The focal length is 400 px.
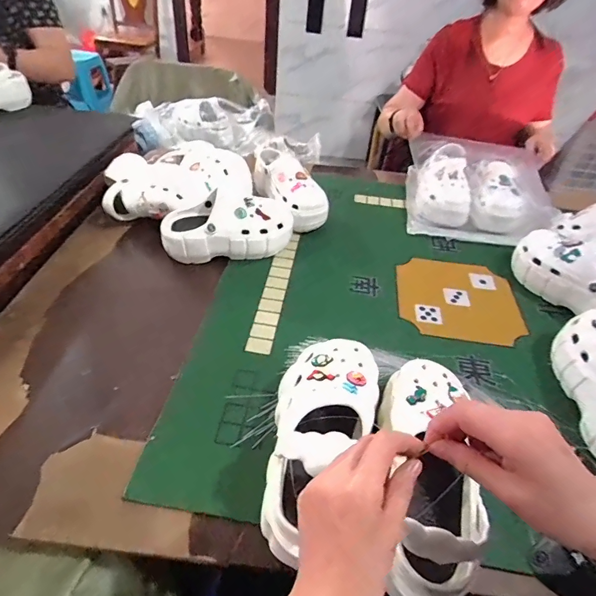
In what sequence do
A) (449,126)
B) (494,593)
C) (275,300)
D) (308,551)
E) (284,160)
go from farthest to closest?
(449,126) → (284,160) → (275,300) → (494,593) → (308,551)

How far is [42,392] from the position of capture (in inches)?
21.40

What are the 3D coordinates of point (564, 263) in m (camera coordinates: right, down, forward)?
(0.464, -0.060, 0.693)

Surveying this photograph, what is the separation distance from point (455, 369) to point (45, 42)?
1.438 m

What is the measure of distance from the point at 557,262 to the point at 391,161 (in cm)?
76.6

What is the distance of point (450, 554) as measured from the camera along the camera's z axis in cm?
34.0

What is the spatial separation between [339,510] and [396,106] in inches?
49.00

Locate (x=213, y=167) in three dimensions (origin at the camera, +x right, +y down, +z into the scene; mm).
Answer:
(-179, -276, 843)

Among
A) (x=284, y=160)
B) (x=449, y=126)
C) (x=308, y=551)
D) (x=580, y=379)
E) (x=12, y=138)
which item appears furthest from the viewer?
(x=449, y=126)

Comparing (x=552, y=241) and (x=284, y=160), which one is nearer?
(x=552, y=241)

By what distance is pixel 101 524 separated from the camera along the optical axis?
430 mm

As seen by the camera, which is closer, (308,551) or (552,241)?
(308,551)

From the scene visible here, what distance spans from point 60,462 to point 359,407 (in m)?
0.352

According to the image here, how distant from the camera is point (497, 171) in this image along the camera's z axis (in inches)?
35.10

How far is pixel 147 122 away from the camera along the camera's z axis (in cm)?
123.8

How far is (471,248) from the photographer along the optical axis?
0.850 m

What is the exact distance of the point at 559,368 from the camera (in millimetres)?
596

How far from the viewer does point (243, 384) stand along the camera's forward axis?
57.3 centimetres

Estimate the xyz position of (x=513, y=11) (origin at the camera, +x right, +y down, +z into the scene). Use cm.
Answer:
(54.0, -71.7, 100.1)

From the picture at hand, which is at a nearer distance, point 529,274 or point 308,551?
point 308,551

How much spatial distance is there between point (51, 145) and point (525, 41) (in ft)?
4.144

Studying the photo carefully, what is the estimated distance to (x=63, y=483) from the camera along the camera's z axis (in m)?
0.454

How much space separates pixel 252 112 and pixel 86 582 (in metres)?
1.282
